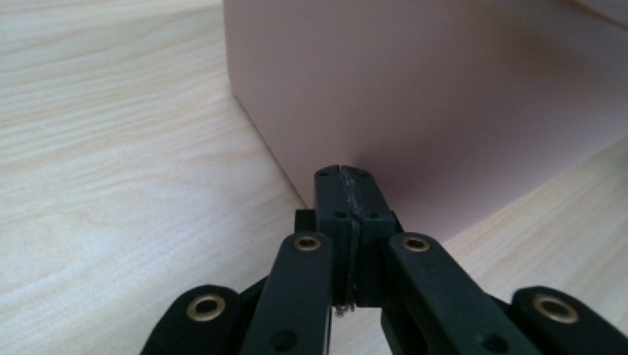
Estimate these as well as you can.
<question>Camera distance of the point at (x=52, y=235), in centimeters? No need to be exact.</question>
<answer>Maybe 13 centimeters.</answer>
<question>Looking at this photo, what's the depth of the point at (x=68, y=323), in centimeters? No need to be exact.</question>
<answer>It's roughly 12 centimeters from the lens.</answer>
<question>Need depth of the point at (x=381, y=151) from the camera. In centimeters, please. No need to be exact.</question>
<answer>Around 9 centimeters.</answer>
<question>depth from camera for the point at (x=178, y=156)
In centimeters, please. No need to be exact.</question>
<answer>Its depth is about 16 centimeters.</answer>
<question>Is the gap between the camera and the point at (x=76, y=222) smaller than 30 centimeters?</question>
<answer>yes</answer>
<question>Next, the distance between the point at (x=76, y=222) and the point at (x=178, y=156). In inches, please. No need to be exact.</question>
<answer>I get 2 inches.</answer>
